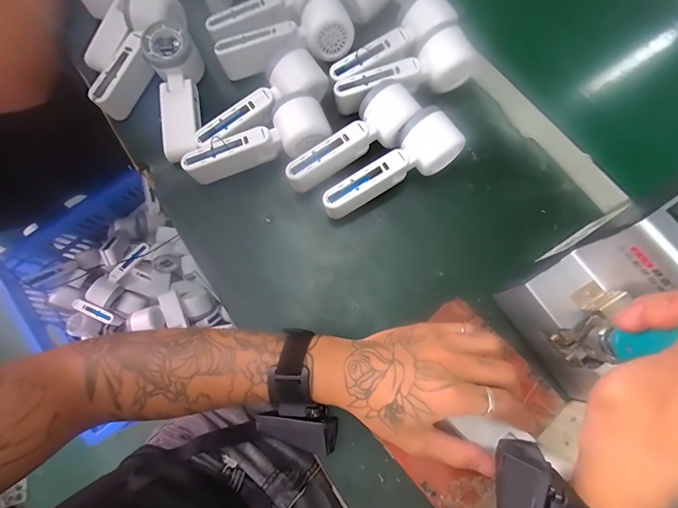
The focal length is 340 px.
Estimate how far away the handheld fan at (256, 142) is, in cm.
39.3
